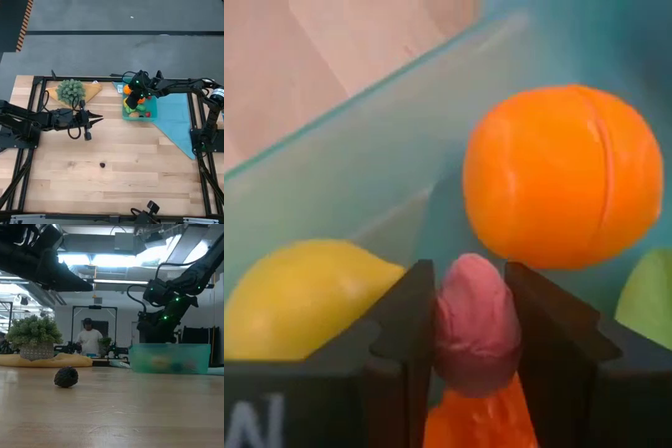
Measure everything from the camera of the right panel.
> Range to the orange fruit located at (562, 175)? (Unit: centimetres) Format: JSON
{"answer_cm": 10.0}
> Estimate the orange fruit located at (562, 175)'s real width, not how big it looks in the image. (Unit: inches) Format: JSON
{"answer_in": 2.1}
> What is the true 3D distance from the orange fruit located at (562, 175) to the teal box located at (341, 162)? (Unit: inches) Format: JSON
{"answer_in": 3.4}
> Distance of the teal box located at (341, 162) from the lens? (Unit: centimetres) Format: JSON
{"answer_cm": 15.5}
